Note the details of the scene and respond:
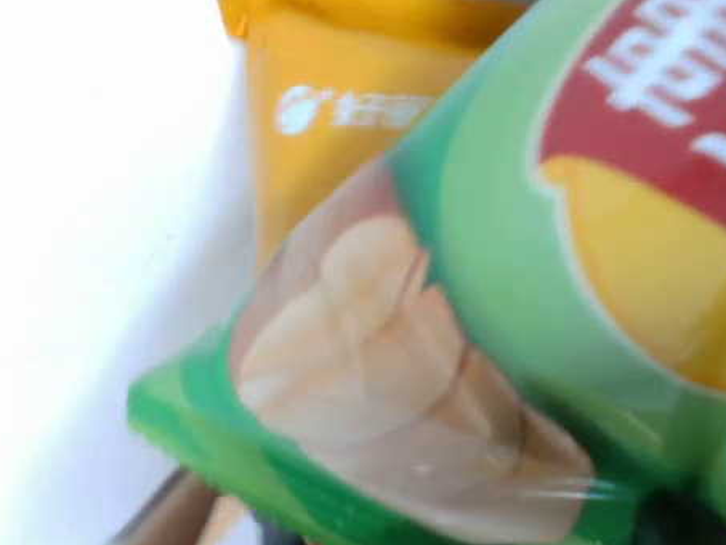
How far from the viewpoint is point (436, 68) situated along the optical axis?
0.777 feet

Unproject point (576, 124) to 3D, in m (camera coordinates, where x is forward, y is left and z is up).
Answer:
(0.108, -0.023, 0.016)

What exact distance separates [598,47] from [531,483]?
51 millimetres

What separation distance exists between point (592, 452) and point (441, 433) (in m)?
0.018

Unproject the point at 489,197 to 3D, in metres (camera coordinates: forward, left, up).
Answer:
(0.113, -0.015, 0.009)

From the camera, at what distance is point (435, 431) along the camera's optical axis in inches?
4.59

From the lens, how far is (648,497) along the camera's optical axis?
11.0 cm

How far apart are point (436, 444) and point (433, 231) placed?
2.6 cm

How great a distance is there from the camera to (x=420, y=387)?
11.7 cm

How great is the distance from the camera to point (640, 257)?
0.103 metres

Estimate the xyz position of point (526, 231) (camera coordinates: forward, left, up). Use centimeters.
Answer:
(10.9, -1.8, 0.5)

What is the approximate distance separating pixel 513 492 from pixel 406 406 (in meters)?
0.016

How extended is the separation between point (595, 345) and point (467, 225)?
0.068 feet

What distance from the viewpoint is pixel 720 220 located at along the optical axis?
10.0 cm

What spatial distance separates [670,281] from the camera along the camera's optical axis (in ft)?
0.334

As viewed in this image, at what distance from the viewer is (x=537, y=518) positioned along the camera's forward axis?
0.376 ft

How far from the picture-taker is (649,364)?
0.103 metres
